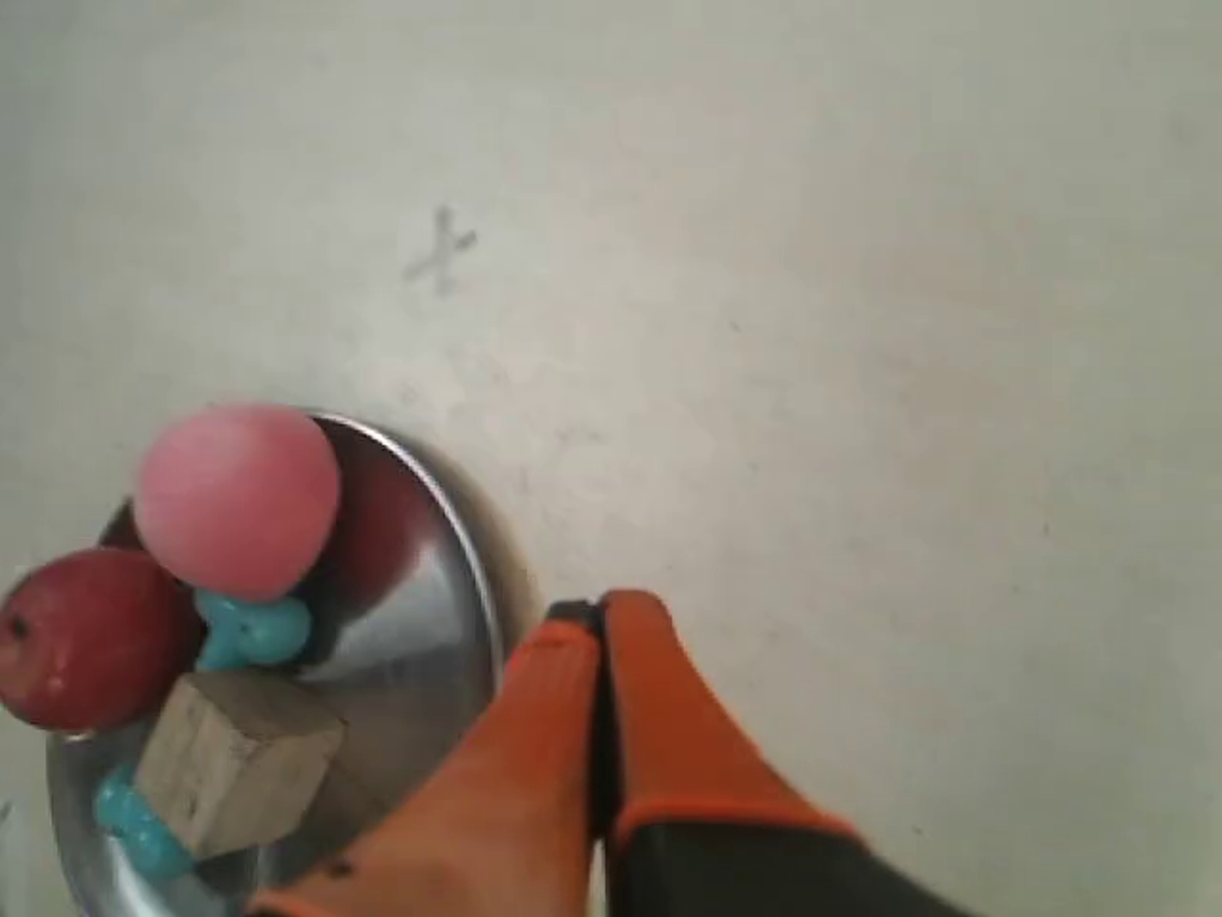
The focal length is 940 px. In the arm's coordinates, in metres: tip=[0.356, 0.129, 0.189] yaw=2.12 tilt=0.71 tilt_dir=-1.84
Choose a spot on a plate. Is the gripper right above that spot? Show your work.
Plate: pixel (405, 654)
Spot straight below the gripper: (925, 607)
Error right in the image ≈ -0.205 m
Error up in the image ≈ -0.028 m
Image right, in the arm's axes = (cos(yaw), sin(yaw)) = (cos(2.12), sin(2.12)) = (-0.522, 0.853)
Image up, in the arm's axes = (-sin(yaw), cos(yaw)) = (-0.853, -0.522)
Move = error right × image right + error up × image up = -0.205 × (-0.522, 0.853) + (-0.028) × (-0.853, -0.522) = (0.131, -0.160) m
Target = tip + move = (0.356, 0.129) + (0.131, -0.160) = (0.487, -0.031) m
Length of the move = √(0.131² + (-0.160)²) = 0.207 m
Lined up (within 0.02 m)? 0.207 ≥ 0.02, so no
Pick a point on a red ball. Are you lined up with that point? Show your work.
Red ball: pixel (239, 482)
Spot straight below the gripper: (925, 607)
Error right in the image ≈ -0.238 m
Error up in the image ≈ 0.039 m
Image right, in the arm's axes = (cos(yaw), sin(yaw)) = (cos(2.12), sin(2.12)) = (-0.522, 0.853)
Image up, in the arm's axes = (-sin(yaw), cos(yaw)) = (-0.853, -0.522)
Move = error right × image right + error up × image up = -0.238 × (-0.522, 0.853) + 0.039 × (-0.853, -0.522) = (0.091, -0.223) m
Target = tip + move = (0.356, 0.129) + (0.091, -0.223) = (0.447, -0.094) m
Length of the move = √(0.091² + (-0.223)²) = 0.241 m
Lined up (within 0.02 m)? 0.241 ≥ 0.02, so no
